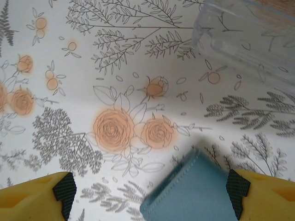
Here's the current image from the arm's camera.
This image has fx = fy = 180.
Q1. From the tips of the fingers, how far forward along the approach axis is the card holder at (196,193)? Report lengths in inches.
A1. Looks like 1.1 in.

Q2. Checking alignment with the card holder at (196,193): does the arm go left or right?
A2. The card holder at (196,193)? right.

